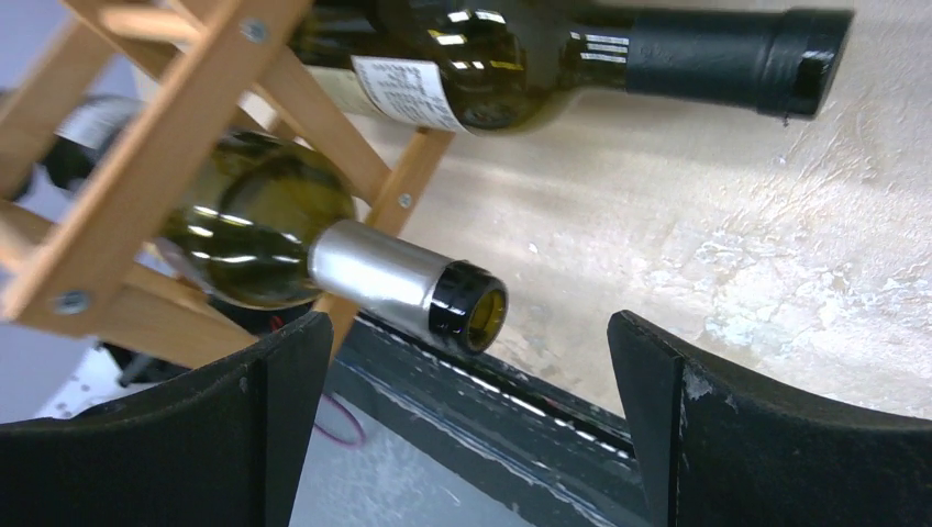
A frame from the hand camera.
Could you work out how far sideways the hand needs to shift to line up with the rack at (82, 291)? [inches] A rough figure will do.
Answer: It's 5 inches to the left.
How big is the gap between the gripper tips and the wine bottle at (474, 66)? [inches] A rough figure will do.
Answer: 3 inches from the fingertips.
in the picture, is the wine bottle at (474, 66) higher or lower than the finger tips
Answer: In the picture, the wine bottle at (474, 66) appears higher than the finger tips.
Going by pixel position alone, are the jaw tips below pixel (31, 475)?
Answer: No.
